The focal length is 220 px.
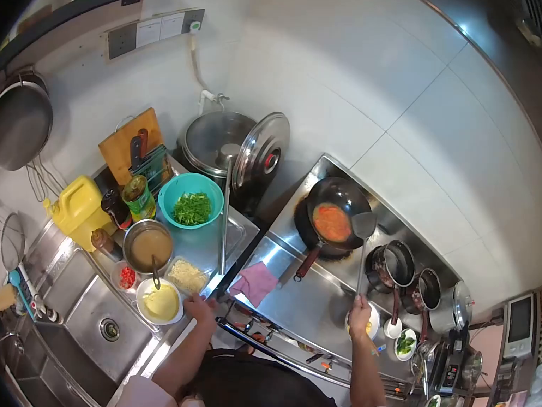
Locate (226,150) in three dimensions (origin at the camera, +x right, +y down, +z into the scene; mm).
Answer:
(-187, -220, 873)

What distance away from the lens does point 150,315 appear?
1.842 feet

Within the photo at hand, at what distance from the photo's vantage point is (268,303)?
0.767 m

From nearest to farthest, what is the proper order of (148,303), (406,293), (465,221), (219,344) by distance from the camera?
(148,303), (465,221), (406,293), (219,344)

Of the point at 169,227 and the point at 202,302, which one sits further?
the point at 169,227

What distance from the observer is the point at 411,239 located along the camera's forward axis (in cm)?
106.8

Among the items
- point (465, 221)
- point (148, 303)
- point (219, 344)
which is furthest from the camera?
point (219, 344)

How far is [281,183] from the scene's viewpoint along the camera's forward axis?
1.335 meters

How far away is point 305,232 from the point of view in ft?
2.884

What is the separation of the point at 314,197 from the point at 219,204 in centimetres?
39.3

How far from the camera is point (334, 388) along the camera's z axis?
66.2 cm

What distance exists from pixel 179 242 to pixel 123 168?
343 mm

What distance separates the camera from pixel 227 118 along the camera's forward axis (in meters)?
0.927

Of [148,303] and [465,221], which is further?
[465,221]

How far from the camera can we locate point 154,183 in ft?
2.261

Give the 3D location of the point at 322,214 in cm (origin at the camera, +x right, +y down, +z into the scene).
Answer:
(23.0, 4.7, 95.2)

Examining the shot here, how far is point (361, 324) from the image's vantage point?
19.91 inches

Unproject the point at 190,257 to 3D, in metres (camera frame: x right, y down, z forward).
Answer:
(-0.299, 0.194, 0.742)

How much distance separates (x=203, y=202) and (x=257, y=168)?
0.817 ft

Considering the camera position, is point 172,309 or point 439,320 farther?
point 439,320

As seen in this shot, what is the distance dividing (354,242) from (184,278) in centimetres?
73.3

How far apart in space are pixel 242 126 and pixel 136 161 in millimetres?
635

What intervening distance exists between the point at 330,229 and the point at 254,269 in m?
0.375
